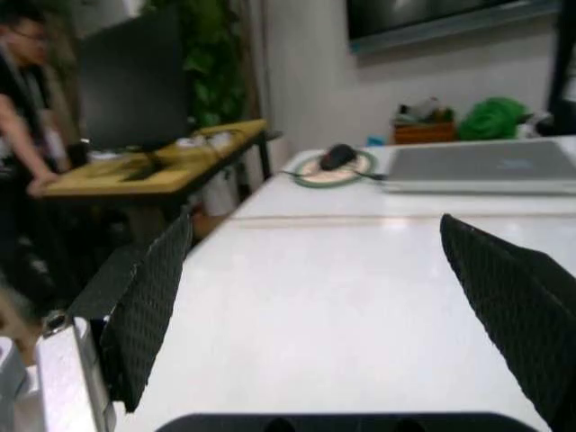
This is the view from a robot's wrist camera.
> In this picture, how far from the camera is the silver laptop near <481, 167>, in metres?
Looks like 0.546 m.
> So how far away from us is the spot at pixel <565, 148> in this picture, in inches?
Estimated at 22.5 in.
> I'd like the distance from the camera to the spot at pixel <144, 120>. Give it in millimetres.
Depth: 1175 mm.
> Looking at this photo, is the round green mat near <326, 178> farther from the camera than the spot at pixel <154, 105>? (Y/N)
N
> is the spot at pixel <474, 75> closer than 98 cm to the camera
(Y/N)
N
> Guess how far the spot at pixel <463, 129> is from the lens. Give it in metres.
Approximately 1.940 m.
